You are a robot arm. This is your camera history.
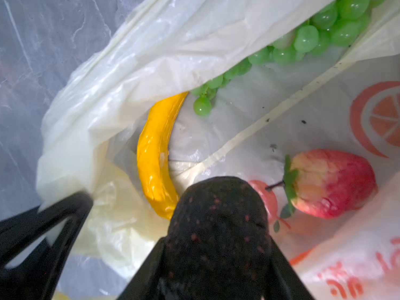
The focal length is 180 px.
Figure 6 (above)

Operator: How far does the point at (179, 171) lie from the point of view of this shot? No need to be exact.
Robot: 21 centimetres
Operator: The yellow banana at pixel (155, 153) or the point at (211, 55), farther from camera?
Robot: The yellow banana at pixel (155, 153)
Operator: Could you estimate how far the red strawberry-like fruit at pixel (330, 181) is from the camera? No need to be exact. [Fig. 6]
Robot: 13 centimetres
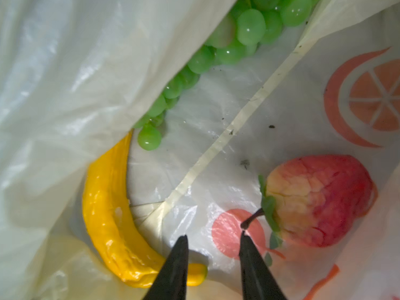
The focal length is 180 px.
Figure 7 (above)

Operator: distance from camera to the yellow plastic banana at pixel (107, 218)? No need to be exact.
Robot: 15 centimetres
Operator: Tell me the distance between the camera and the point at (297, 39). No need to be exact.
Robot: 13 centimetres
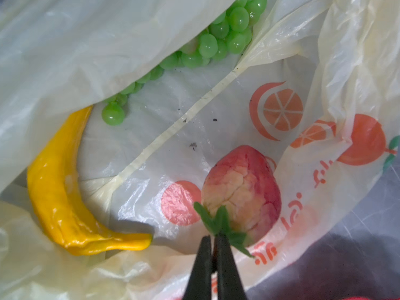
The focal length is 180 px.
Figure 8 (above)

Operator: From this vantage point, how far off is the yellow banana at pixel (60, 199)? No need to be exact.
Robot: 15 centimetres
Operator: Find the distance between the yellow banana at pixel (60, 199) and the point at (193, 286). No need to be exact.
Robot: 14 centimetres
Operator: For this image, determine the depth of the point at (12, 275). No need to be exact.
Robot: 12 centimetres
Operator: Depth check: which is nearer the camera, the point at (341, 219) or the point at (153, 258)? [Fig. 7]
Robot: The point at (341, 219)
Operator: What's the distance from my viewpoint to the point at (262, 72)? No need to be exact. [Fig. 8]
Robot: 20 centimetres
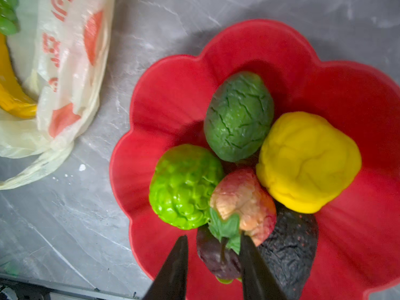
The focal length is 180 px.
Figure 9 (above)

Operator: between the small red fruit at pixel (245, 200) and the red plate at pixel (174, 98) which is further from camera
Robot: The red plate
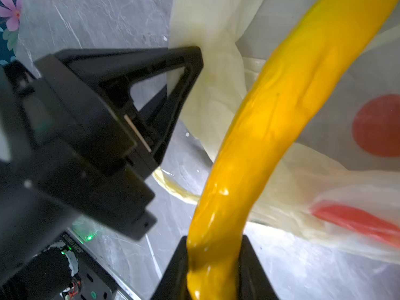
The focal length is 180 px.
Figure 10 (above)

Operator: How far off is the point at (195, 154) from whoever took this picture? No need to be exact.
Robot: 20 centimetres
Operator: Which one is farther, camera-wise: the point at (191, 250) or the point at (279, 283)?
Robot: The point at (279, 283)
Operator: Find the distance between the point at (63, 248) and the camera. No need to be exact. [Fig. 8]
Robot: 15 centimetres
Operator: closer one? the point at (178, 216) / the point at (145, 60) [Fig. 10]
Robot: The point at (145, 60)
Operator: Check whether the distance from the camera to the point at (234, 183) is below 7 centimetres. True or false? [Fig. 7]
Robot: False
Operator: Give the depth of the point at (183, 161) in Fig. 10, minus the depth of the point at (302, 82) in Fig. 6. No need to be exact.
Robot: 4 centimetres
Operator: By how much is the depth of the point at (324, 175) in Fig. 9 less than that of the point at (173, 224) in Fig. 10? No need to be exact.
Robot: 12 centimetres
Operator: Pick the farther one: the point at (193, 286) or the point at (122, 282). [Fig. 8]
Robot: The point at (122, 282)
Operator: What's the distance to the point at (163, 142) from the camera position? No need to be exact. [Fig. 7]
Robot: 16 centimetres
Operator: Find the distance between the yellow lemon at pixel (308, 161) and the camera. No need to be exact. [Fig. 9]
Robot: 11 centimetres
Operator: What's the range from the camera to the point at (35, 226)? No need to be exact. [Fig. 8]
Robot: 14 centimetres
